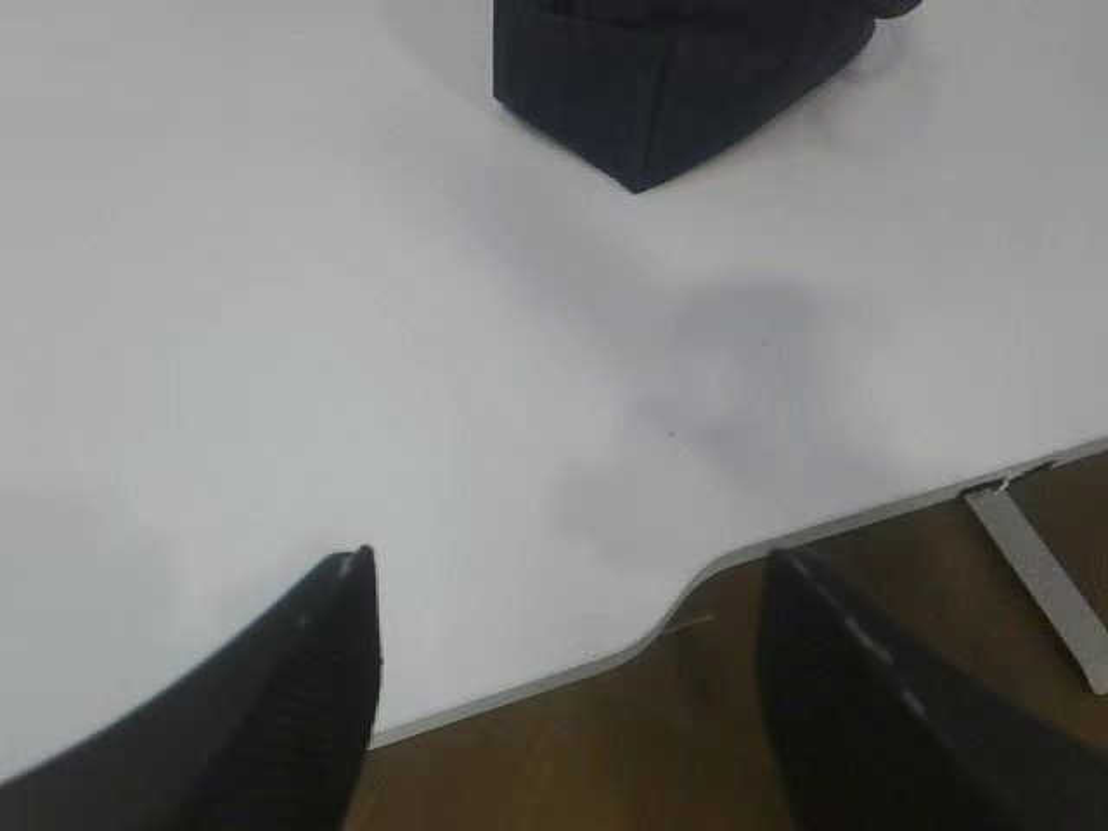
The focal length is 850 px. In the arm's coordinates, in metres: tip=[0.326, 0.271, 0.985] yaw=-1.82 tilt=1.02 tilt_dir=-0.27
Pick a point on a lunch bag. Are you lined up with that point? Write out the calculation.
Lunch bag: pixel (667, 78)
Where the gripper would land if lowered vertically: below the image
Offset right in the image ≈ 0.057 m
Offset up in the image ≈ 0.343 m
Image right, in the arm's axes = (cos(yaw), sin(yaw)) = (cos(-1.82), sin(-1.82)) = (-0.247, -0.969)
Image up, in the arm's axes = (-sin(yaw), cos(yaw)) = (0.969, -0.247)
Move = offset right × image right + offset up × image up = 0.057 × (-0.247, -0.969) + 0.343 × (0.969, -0.247) = (0.318, -0.140) m
Goal = tip + move = (0.326, 0.271) + (0.318, -0.140) = (0.644, 0.131) m
Length of the move = √(0.318² + (-0.140)²) = 0.347 m
Lined up (within 0.02 m)? 0.347 ≥ 0.02, so no
